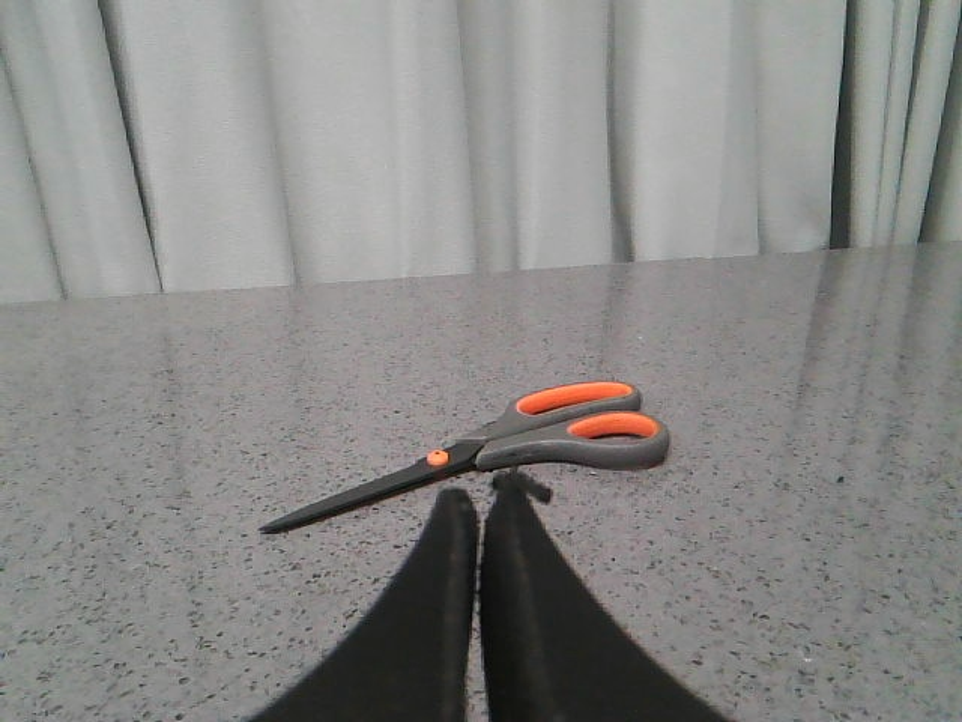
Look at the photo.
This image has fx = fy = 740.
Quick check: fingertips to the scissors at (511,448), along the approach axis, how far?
About 202 mm
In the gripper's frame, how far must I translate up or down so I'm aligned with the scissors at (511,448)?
Down 98 mm
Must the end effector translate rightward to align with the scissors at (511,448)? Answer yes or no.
Yes
